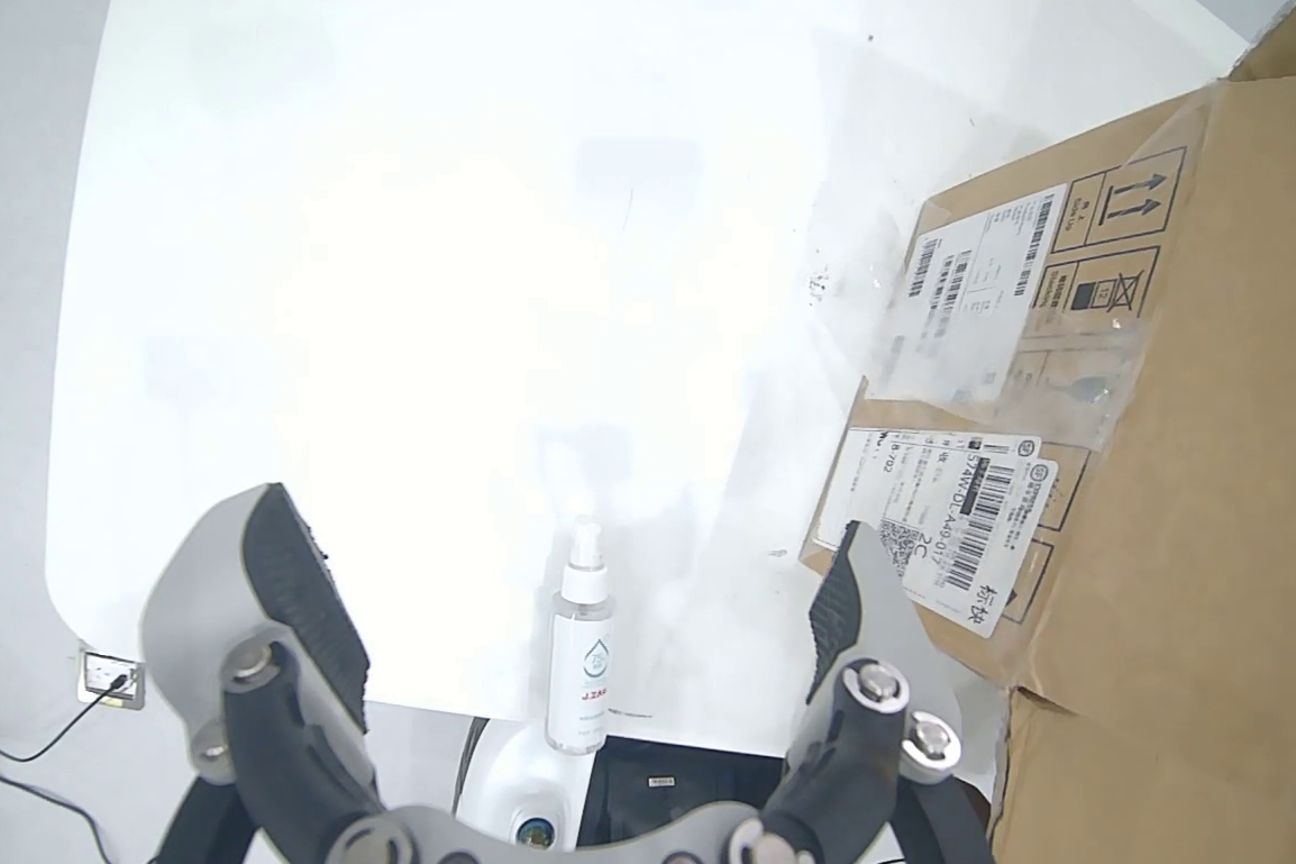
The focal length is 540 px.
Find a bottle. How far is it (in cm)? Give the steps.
Position in the image: (580, 605)
Opposite edges: (574, 754), (588, 518)
Apparent size = √((588 - 574)² + (754 - 518)²) = 236 px
Physical size ≈ 14.2 cm
Depth = focal length · physical size / apparent size = 540 · 14.2 / 236 = 32.5 cm
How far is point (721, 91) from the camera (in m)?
0.286
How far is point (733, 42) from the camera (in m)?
0.281
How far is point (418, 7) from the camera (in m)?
0.259
